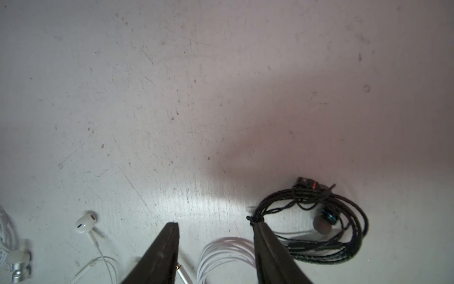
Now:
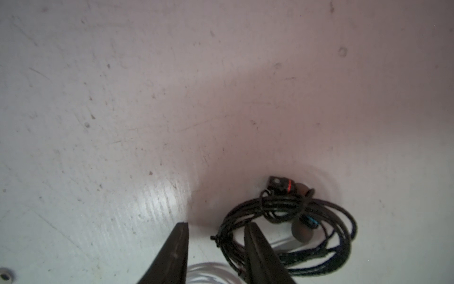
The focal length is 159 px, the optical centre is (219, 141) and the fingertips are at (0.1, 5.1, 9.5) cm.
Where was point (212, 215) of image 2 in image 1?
[249, 199]
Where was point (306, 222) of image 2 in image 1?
[326, 218]
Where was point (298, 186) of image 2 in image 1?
[321, 186]
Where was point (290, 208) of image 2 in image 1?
[314, 197]
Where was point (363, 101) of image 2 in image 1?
[381, 127]
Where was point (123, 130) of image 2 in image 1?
[195, 125]
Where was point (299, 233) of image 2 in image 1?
[320, 227]
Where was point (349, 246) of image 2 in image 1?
[360, 242]
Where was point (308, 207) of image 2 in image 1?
[328, 198]
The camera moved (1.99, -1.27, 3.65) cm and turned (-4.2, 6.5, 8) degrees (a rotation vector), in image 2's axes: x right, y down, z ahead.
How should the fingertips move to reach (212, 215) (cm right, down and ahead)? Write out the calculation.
In image 1: (249, 199)
Lens distortion: small
With the camera's turn undone = (249, 199) rotated by (4.2, -6.5, -8) degrees = (237, 182)
Shift in y = 182 - 215 = -33 px
Pixels from centre = 182 - 141 = 41 px
Depth = (focal length * move down - pixels from centre * move ahead) / shift = (159 * (-1.27) - 41 * 3.65) / (-33) = (-201.93 - 149.65) / (-33) = -351.58 / (-33) = 10.7 cm
Right of the camera ~ -0.5 cm
Down from the camera ~ 4.6 cm
Offset = (right, down, depth) - fingertips = (-0.5, 4.6, 10.7) - (0.1, 5.1, 9.5) = (-0.6, -0.5, 1.2) cm
Would the fingertips close on that exact spot? maybe
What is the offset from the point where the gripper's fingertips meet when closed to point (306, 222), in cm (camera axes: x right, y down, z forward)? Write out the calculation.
In image 1: (326, 218)
Lens distortion: small
With the camera's turn undone = (326, 218) rotated by (4.2, -6.5, -8) degrees = (307, 187)
Shift in y = 187 - 222 = -35 px
Pixels from centre = 187 - 141 = 46 px
Depth = (focal length * move down - pixels from centre * move ahead) / shift = (159 * (-1.27) - 46 * 3.65) / (-35) = (-201.93 - 167.9) / (-35) = -369.83 / (-35) = 10.6 cm
Right of the camera ~ 5.8 cm
Down from the camera ~ 5.1 cm
Offset = (right, down, depth) - fingertips = (5.8, 5.1, 10.6) - (0.1, 5.1, 9.5) = (5.7, 0.0, 1.1) cm
Would the fingertips close on that exact spot? no
